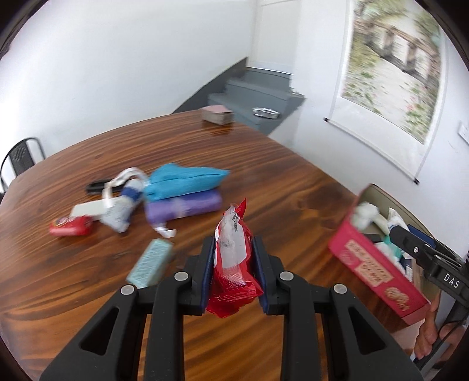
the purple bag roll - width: 3 centimeters.
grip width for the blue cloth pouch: 4 centimeters.
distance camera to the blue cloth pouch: 24 centimeters.
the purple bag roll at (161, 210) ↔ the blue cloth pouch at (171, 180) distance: 5 centimeters.
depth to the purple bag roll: 24 centimeters.
